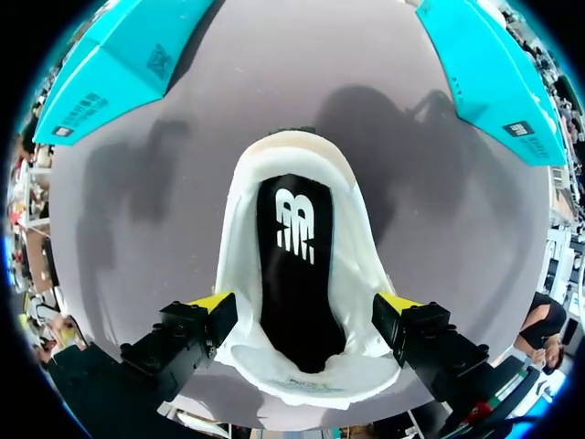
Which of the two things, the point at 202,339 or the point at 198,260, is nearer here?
the point at 202,339

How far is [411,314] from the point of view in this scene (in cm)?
7.1

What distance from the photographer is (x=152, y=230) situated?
0.596 feet

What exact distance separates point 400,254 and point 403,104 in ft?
0.599

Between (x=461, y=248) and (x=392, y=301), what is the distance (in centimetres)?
20.9

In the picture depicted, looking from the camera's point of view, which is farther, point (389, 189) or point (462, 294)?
point (462, 294)

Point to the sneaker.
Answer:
(302, 229)

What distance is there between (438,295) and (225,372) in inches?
13.16

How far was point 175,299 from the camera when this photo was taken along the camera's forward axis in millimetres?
193

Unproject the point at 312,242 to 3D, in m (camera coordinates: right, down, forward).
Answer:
(0.005, 0.014, 0.150)

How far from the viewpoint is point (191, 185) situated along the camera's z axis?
179 millimetres

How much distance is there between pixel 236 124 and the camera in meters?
0.174

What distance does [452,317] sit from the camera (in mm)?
222

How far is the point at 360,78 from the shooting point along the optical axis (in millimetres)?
173

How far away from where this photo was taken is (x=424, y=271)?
0.674 feet

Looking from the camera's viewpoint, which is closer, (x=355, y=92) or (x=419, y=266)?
(x=355, y=92)

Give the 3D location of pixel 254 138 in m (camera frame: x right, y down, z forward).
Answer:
(-0.052, -0.088, 0.177)

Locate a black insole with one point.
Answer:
[294,274]

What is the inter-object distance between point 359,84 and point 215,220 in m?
0.224
